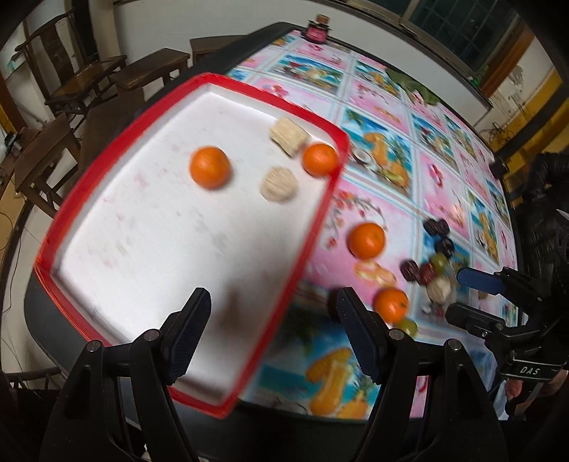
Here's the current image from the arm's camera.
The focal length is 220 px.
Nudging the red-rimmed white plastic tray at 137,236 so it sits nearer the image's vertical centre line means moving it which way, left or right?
Right.
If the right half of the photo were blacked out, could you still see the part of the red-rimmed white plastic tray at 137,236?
Yes.
